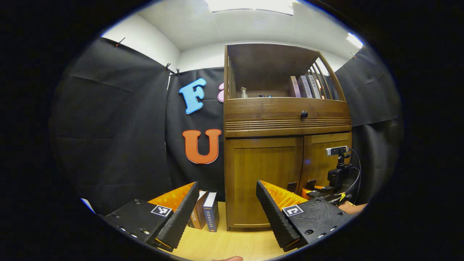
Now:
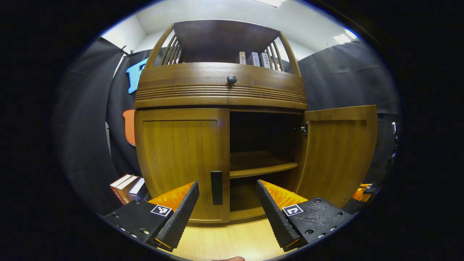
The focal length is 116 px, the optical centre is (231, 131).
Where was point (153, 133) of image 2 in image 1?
[244, 158]
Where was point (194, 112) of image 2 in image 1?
[279, 141]
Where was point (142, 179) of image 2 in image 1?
[213, 193]
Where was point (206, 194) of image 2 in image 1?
hidden
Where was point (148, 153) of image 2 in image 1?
[235, 174]
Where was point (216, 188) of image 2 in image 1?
hidden
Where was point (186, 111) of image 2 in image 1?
[273, 140]
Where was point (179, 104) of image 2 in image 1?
[267, 135]
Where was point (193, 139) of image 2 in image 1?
[277, 161]
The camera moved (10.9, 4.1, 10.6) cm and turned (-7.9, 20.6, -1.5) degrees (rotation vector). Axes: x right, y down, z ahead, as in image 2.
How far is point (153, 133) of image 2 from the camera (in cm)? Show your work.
Same point in image 1: (244, 158)
Lens distortion: too large to triangulate
Depth by eye: about 25.6 cm
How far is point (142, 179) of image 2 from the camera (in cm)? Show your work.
Same point in image 1: (213, 193)
Lens distortion: too large to triangulate
Depth by eye: about 36.2 cm
